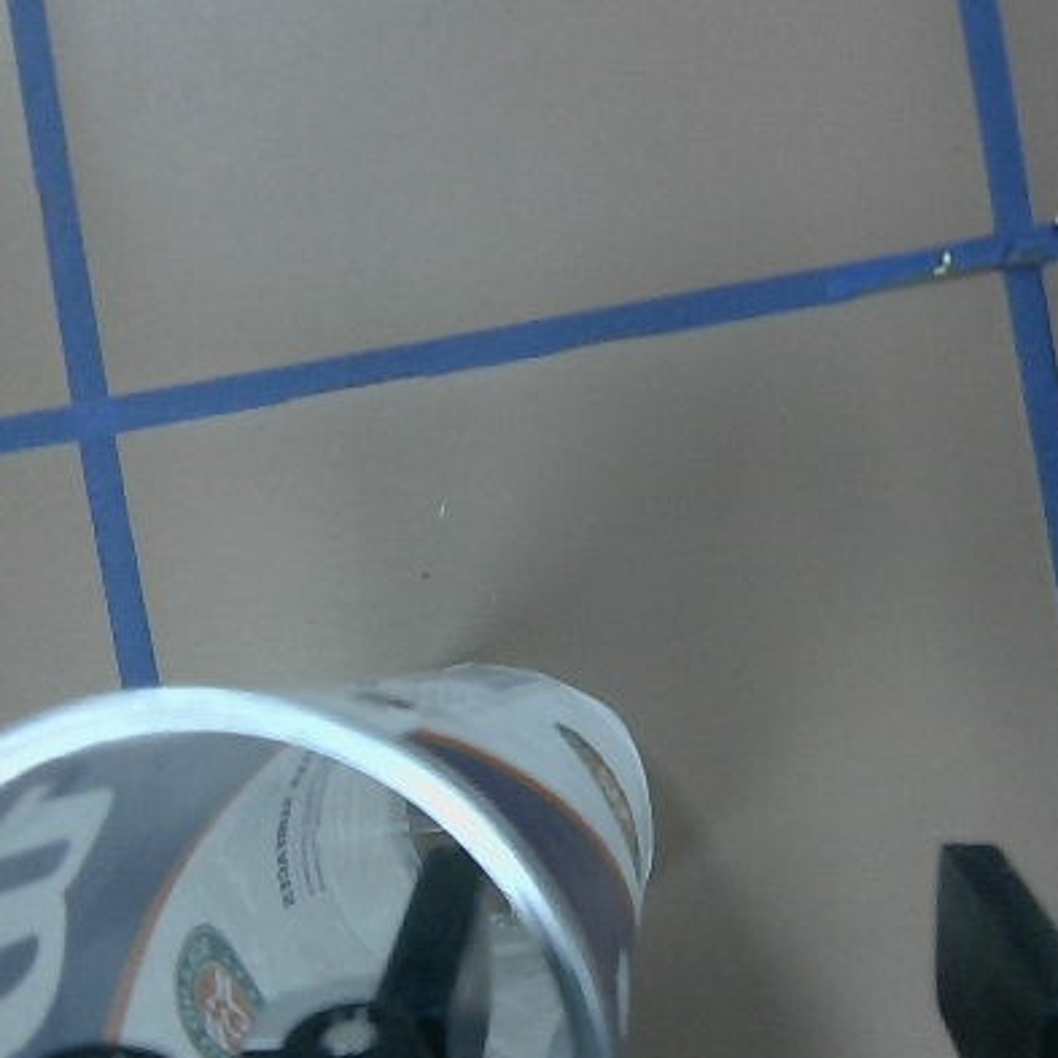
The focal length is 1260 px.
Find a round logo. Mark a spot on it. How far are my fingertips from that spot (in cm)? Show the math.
Where the fingertips would meet: pixel (716, 926), depth ≈ 15.9 cm
Round logo: pixel (216, 989), depth ≈ 20.2 cm
Forward = object depth - fingertip depth = 20.2 - 15.9 = 4.3 cm
Right of the fingertips ≈ -7.7 cm
Down from the fingertips ≈ 2.1 cm
Total distance = sqrt(forward^2 + right^2 + down^2) = sqrt(4.3^2 + (-7.7)^2 + 2.1^2) = 9.1 cm
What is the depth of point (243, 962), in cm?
20.8
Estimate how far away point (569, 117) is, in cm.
32.6
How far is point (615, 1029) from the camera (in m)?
0.148
